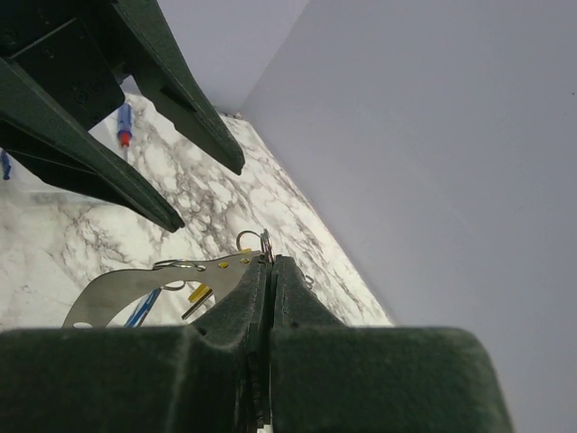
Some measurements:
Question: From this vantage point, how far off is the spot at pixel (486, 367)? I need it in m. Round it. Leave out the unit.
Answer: 0.03

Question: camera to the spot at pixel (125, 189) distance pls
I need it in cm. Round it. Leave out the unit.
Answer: 14

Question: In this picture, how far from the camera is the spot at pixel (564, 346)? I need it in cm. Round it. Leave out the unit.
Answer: 56

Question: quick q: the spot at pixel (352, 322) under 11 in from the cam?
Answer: no

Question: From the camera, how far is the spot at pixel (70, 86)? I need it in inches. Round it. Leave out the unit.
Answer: 6

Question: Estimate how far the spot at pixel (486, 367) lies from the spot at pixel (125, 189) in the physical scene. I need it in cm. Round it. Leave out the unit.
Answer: 14

